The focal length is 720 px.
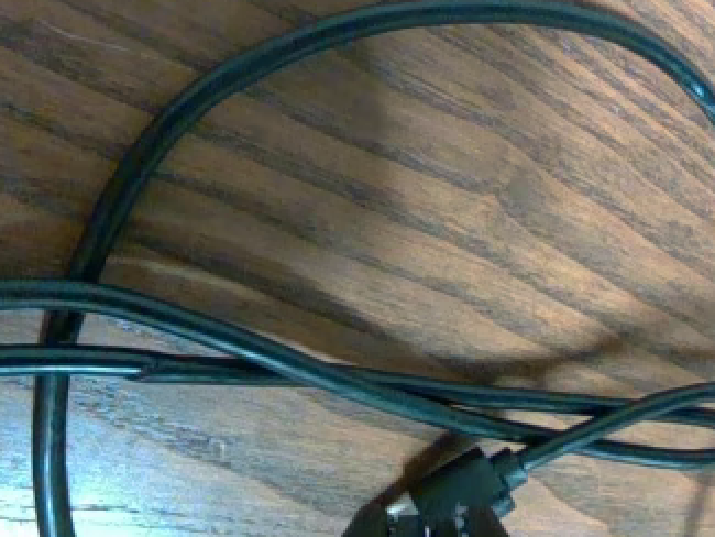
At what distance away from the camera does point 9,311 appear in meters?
0.111

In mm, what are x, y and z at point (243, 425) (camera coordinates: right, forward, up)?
(-20, 130, -28)

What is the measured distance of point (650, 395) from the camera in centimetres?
16.9

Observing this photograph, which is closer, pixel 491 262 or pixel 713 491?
pixel 491 262

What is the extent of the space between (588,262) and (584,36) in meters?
0.047

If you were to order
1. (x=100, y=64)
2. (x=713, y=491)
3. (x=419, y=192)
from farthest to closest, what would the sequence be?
(x=713, y=491)
(x=419, y=192)
(x=100, y=64)

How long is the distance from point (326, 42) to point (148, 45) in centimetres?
2.7

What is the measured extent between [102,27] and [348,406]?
0.076 meters

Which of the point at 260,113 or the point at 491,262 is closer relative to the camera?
the point at 260,113

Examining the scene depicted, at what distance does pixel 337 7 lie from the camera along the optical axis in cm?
11.8

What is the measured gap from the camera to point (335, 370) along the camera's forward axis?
130 mm

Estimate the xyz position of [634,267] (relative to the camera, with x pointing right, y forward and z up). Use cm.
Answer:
(6.3, 15.7, 0.0)

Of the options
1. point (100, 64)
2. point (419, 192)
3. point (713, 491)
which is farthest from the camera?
point (713, 491)

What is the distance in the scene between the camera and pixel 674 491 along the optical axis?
0.183 metres

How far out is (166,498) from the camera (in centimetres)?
12.7

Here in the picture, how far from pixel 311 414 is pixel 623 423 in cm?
7.2

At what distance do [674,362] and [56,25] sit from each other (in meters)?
0.148

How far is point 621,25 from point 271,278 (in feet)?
0.276

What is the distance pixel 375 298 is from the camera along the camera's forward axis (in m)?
0.134

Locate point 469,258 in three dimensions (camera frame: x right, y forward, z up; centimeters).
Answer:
(2.2, 14.0, 0.2)

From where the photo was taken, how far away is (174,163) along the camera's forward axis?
11.5cm

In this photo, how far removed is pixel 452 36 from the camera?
0.127 m

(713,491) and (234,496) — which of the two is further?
(713,491)
